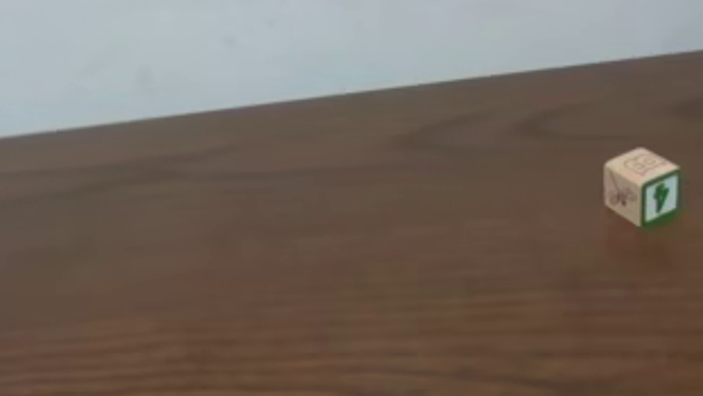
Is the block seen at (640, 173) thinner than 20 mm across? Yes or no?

no

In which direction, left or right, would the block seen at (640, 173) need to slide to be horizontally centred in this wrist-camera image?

left

